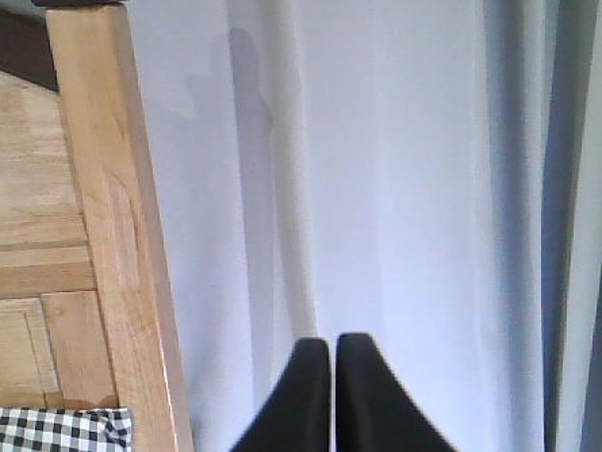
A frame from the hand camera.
Question: Work out how far point x=287, y=88 is from the camera's viewpoint.
Answer: Point x=287, y=88 sits about 74.2 centimeters away.

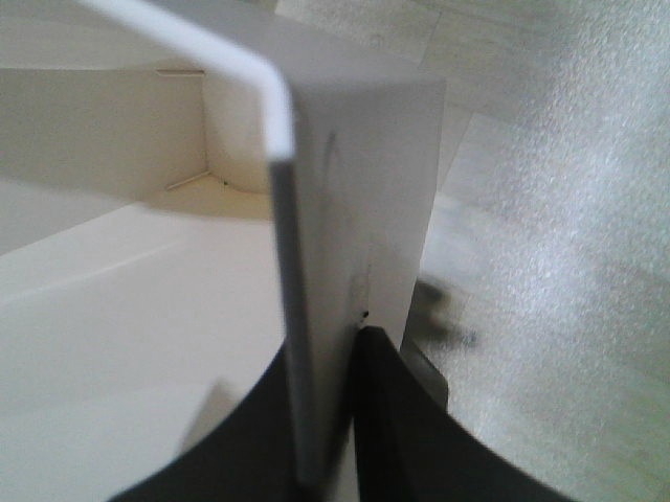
Question: Work out how far point x=209, y=450 is from the camera's viewpoint.
Answer: Point x=209, y=450 sits about 7.0 centimeters away.

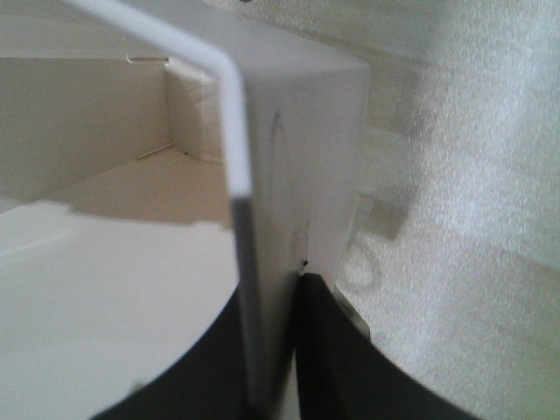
Question: Work out how far point x=366, y=360 is from the camera's viewpoint.
Answer: Point x=366, y=360 sits about 7.7 centimeters away.

